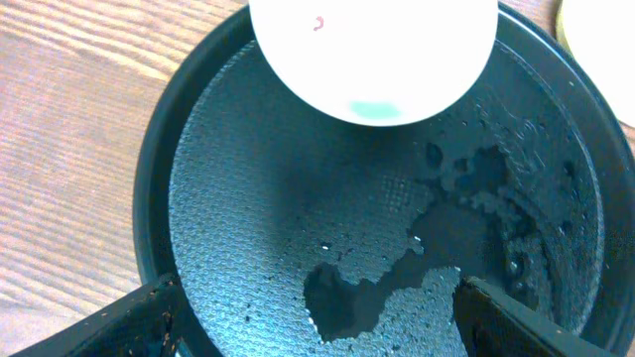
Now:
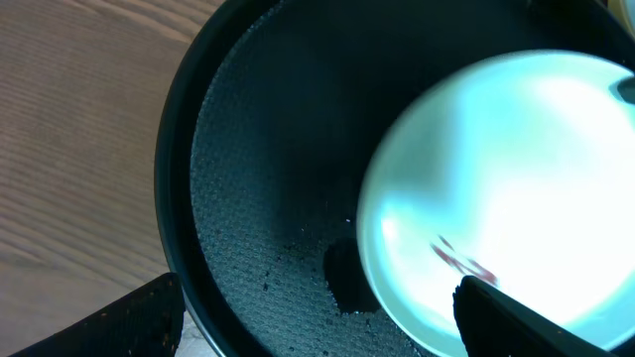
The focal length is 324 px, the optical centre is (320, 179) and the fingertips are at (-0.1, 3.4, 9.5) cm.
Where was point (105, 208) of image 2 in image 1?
[83, 244]
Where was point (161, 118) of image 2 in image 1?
[142, 141]
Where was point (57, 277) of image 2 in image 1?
[33, 316]
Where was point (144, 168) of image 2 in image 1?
[123, 202]
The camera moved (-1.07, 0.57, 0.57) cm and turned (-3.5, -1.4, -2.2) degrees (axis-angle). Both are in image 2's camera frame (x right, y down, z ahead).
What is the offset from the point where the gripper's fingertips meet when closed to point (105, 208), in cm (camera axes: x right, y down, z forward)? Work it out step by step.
Same point in image 1: (83, 244)
Lens distortion: small
Corrected for the turn = (83, 244) rotated by (3.5, 1.4, 2.2) degrees = (95, 214)
Parallax in x = 95 − 105 = -10 px
Pixels from centre = 95 − 320 = -225 px
Depth = (focal length × move right − pixels from centre × move ahead) / parallax = (324 × (-1.07) − (-225) × 0.57) / (-10) = (-346.68 − (-128.25)) / (-10) = -218.43 / (-10) = 21.8 cm
Right of the camera ≈ -14.6 cm
Down from the camera ≈ 2.0 cm
From the fingertips = (right, down, depth) − fingertips = (-14.6, 2.0, 21.8) − (-0.1, 3.4, 9.5) = (-14.5, -1.4, 12.3) cm
Is that point where the fingertips would close? no
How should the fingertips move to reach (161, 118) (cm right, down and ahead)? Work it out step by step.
Same point in image 1: (142, 141)
Lens distortion: small
Corrected for the turn = (142, 141) rotated by (3.5, 1.4, 2.2) degrees = (152, 115)
Parallax in x = 152 − 161 = -9 px, too small to triangulate
Depth by eye ≈ 21.9 cm
Right of the camera = (x − centre x) × depth / focal length = (161 − 320) × 21.9 / 324 = -10.7 cm
Down from the camera = (y − centre y) × depth / focal length = (118 − 179) × 21.9 / 324 = -4.1 cm
From the fingertips = (right, down, depth) − fingertips = (-10.7, -4.1, 21.9) − (-0.1, 3.4, 9.5) = (-10.6, -7.5, 12.4) cm
Is that point where the fingertips would close? no
